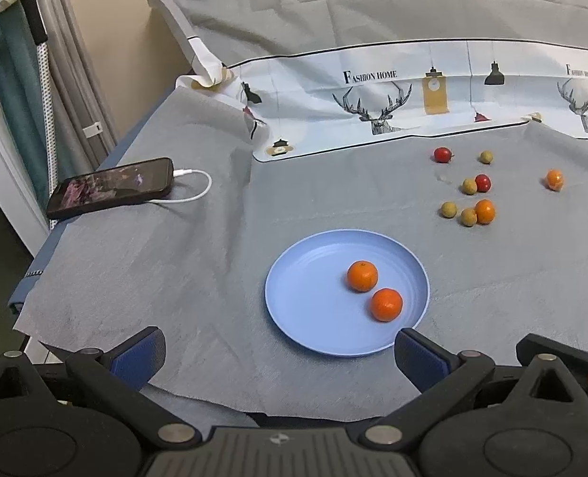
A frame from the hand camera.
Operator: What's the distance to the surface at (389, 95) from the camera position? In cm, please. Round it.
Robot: Approx. 75 cm
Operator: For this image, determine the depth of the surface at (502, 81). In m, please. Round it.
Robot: Approx. 0.69 m
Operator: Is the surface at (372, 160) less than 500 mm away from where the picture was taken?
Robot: No
